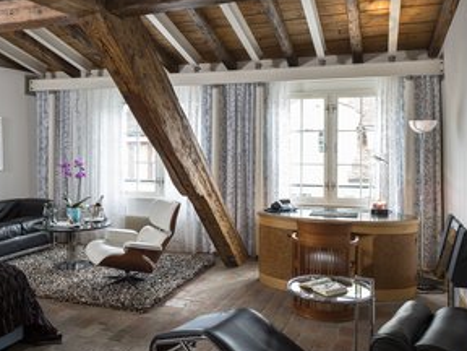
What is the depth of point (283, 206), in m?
4.988
